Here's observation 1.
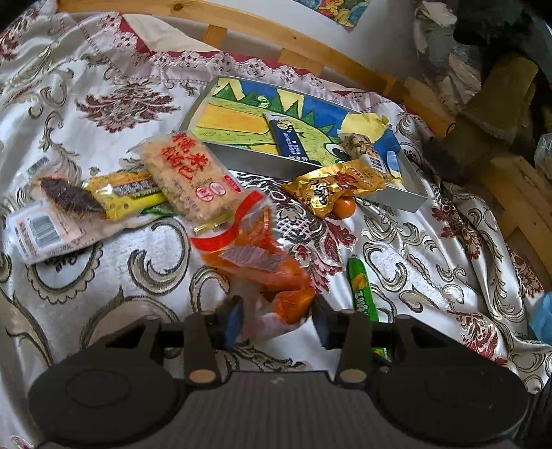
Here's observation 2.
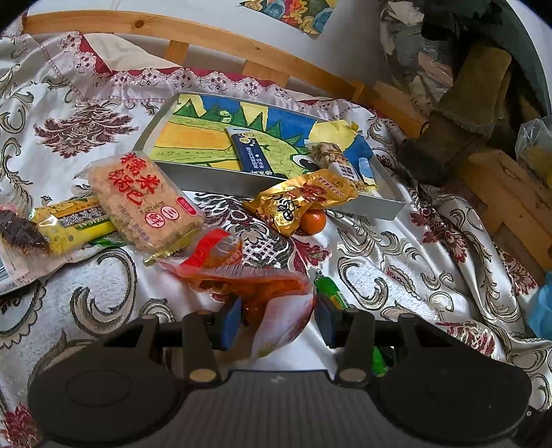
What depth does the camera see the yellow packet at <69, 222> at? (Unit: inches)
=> roughly 5.7 inches
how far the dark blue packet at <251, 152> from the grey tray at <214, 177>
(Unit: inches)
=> roughly 4.0 inches
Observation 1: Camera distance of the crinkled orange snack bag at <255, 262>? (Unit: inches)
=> roughly 5.9 inches
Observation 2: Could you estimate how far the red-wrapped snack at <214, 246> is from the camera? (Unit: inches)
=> roughly 7.2 inches
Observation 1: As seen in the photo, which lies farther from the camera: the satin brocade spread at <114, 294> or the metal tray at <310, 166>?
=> the metal tray
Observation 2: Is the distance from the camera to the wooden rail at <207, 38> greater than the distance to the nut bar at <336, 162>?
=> yes
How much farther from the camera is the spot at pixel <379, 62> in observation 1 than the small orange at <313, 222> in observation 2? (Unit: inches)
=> 13.3 inches
